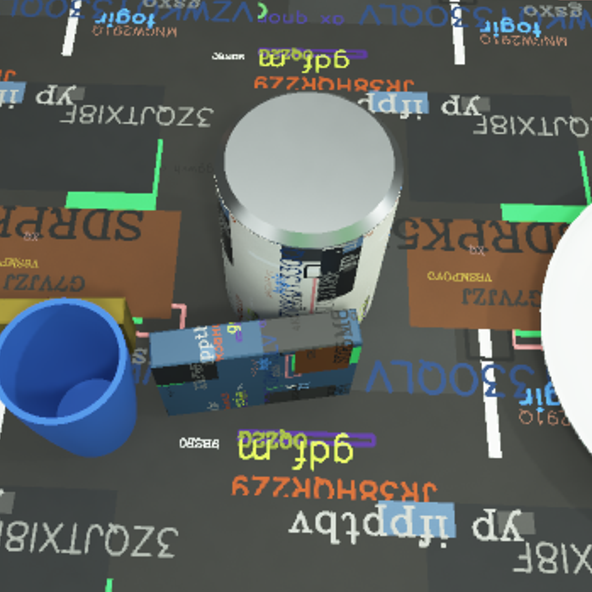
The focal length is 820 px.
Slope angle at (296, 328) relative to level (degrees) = 0°
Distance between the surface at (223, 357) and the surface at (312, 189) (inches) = 3 inches
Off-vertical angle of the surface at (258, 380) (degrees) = 0°
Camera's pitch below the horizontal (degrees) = 64°
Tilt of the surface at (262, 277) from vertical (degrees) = 0°
